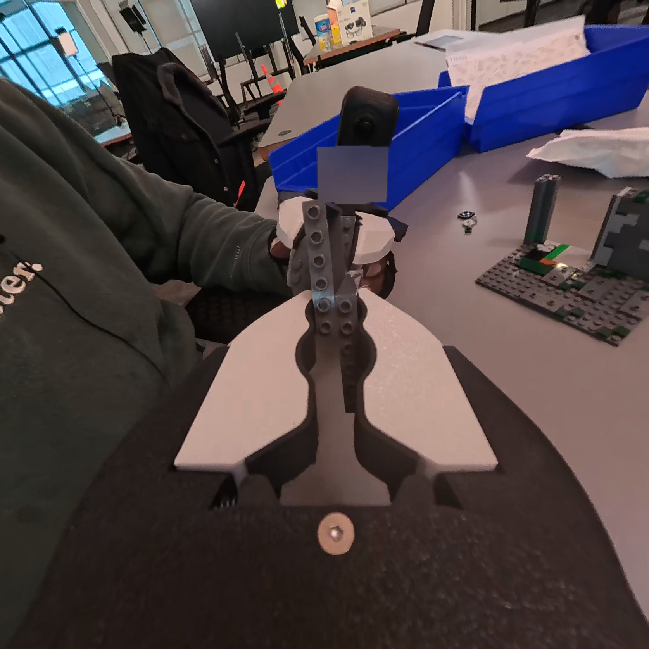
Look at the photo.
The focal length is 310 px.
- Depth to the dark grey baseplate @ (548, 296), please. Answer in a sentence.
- The distance between the lens and the dark grey baseplate @ (548, 296) is 0.278 meters.
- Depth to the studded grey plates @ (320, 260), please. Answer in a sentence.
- The distance between the lens and the studded grey plates @ (320, 260) is 0.112 meters.
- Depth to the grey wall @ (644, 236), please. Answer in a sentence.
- The distance between the lens and the grey wall @ (644, 236) is 0.245 meters.
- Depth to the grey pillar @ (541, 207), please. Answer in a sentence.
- The distance between the lens and the grey pillar @ (541, 207) is 0.304 meters.
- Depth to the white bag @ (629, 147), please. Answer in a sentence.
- The distance between the lens and the white bag @ (629, 147) is 0.343 meters.
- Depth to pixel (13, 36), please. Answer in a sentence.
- The distance between the lens and pixel (13, 36) is 4.505 meters.
